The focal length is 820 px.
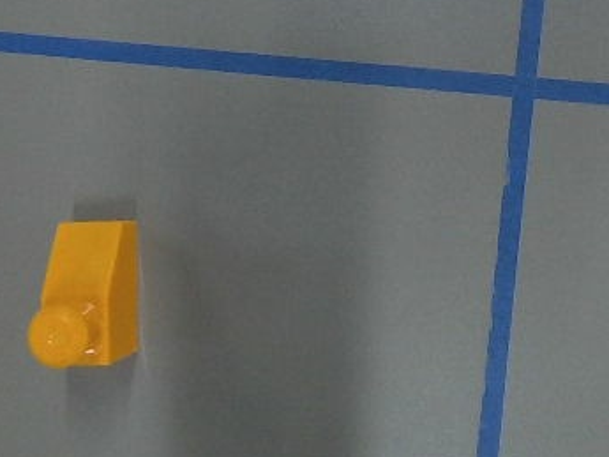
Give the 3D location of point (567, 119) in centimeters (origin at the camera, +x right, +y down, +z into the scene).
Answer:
(12.1, -5.0, 36.8)

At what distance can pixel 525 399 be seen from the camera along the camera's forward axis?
1.234 feet

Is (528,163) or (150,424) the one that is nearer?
(528,163)

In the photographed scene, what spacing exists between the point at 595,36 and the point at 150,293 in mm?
242

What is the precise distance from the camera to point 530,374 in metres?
0.375

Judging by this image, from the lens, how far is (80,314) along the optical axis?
353 millimetres

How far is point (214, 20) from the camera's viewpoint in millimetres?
390

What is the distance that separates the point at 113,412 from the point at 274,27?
0.200 meters

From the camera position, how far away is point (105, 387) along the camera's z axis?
405 mm

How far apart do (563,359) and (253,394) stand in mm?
146

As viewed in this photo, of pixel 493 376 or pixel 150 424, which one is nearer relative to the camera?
pixel 493 376

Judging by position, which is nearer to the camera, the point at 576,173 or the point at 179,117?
the point at 576,173

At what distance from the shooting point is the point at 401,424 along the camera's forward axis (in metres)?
0.385

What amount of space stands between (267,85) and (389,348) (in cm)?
13.7

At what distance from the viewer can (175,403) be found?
40.0 cm

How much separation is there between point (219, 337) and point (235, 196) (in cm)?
6.8

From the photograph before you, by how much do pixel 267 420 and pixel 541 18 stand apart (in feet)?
0.749

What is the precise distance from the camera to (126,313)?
38.6 cm

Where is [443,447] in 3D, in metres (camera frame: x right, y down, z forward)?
(0.065, 0.102, 0.382)

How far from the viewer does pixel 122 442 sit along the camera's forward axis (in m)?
0.405

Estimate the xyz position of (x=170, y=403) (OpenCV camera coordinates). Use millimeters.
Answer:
(-64, 83, 400)
